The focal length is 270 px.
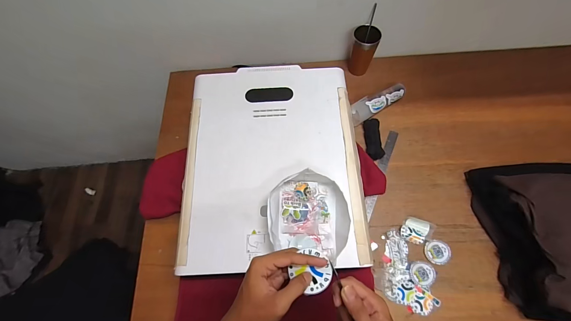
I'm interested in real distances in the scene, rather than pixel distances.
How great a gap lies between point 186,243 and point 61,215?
151.5 cm

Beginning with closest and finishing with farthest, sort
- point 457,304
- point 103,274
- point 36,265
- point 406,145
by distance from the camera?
point 457,304
point 406,145
point 103,274
point 36,265

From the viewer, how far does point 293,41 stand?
0.896 m

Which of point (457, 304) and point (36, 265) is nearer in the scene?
point (457, 304)

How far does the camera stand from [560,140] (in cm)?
81.8

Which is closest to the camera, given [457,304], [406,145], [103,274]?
[457,304]

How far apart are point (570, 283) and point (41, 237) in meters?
2.211

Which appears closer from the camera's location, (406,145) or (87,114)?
(406,145)

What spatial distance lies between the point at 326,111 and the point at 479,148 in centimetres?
50.9

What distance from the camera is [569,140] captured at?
81.8 cm

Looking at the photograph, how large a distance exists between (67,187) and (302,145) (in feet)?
5.704

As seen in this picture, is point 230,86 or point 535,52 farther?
point 535,52

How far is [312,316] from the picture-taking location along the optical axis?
639 mm

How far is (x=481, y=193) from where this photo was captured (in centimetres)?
71.6

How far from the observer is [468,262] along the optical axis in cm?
68.1

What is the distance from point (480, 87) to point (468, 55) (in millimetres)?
131

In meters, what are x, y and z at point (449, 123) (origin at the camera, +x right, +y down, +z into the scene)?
(0.520, -0.118, 0.852)

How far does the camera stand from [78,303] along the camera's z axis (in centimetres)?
125.0

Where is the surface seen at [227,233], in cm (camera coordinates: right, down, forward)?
(-12.3, 15.4, 56.8)

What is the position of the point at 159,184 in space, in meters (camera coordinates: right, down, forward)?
(-0.357, 0.069, 0.762)

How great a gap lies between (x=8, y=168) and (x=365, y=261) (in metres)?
2.277

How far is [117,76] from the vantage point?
1.653 m

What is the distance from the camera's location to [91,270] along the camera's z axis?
1.281 metres
